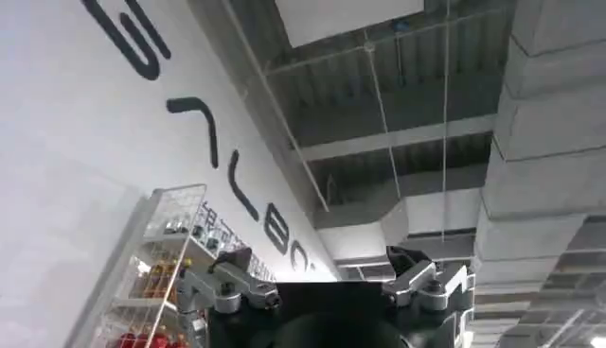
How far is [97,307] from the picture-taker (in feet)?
2.875

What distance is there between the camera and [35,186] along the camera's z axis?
781 mm

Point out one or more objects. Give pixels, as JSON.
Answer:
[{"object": "white wall", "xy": [85, 142]}, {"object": "ceiling", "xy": [408, 123]}]

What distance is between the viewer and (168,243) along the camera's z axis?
105.2cm

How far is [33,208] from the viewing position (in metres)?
0.770

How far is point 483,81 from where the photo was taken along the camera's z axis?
7.169 feet

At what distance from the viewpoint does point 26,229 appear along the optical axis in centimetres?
75.2

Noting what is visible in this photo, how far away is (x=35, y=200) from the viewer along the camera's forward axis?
2.549 ft
